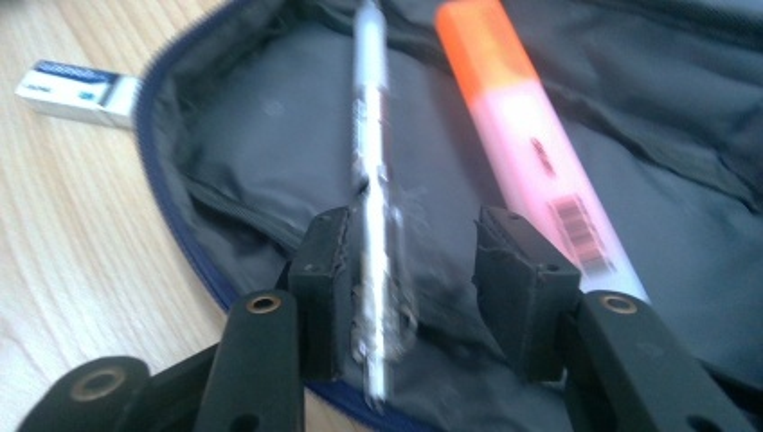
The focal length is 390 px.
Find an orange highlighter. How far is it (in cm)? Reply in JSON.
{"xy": [544, 184], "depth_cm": 11.5}
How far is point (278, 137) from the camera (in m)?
0.137
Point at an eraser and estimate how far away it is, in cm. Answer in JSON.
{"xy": [71, 92], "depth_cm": 14.3}
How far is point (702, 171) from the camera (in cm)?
14.0
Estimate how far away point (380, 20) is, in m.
0.145
